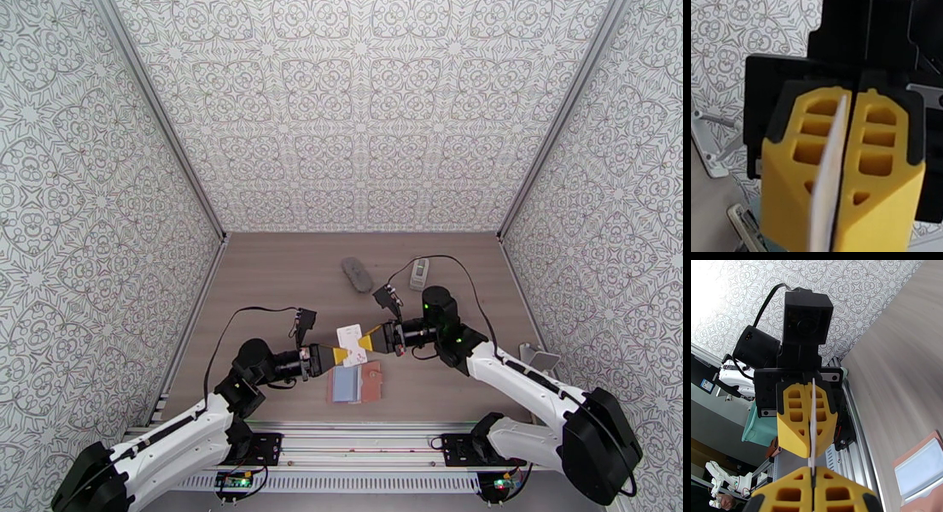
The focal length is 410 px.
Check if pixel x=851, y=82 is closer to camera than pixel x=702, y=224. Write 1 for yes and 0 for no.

1

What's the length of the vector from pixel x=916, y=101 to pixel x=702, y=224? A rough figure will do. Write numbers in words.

Forty-six centimetres

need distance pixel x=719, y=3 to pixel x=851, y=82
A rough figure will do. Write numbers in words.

Sixty-four centimetres

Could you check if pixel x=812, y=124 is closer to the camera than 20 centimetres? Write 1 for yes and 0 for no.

1

